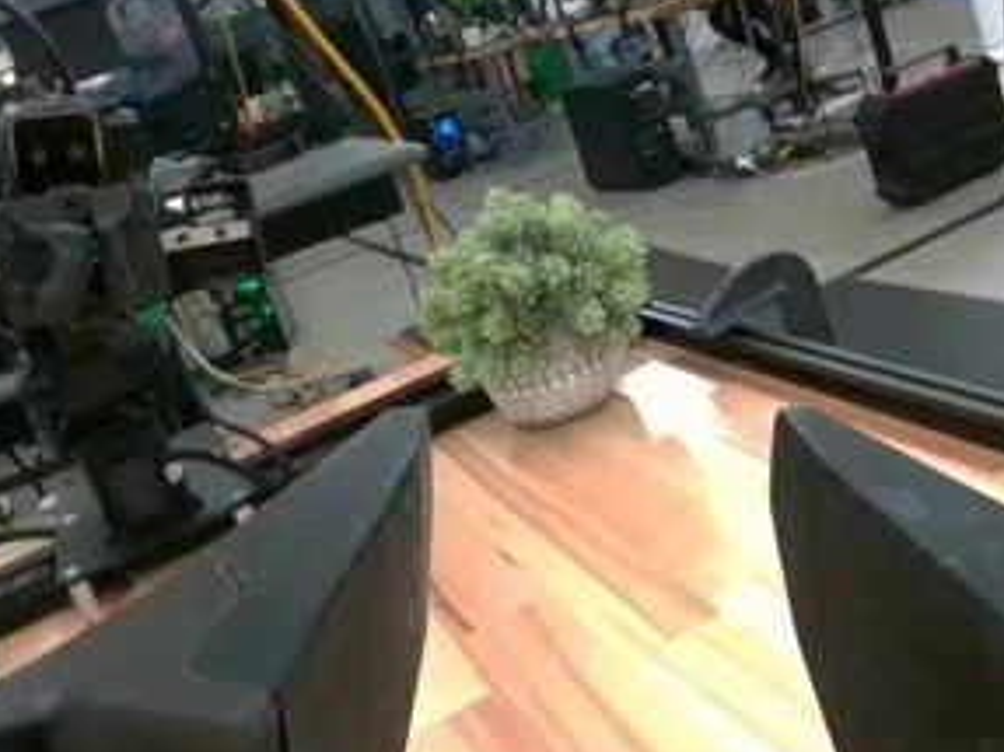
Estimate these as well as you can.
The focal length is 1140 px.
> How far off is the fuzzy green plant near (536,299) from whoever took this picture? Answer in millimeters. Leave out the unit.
666
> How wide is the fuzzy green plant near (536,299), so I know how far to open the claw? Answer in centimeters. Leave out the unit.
13.1
